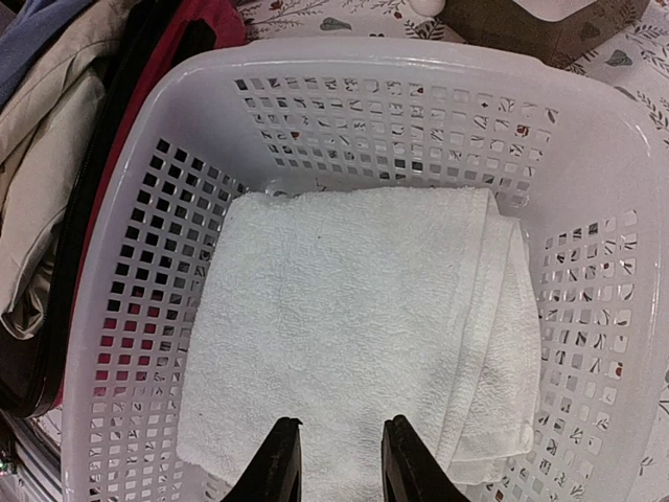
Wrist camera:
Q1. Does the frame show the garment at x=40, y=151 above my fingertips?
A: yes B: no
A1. A

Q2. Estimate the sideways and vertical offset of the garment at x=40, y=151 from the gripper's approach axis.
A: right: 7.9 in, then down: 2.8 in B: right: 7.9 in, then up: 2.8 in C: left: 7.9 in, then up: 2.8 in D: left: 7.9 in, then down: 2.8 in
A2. C

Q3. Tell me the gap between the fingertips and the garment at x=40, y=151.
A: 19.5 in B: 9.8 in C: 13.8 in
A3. B

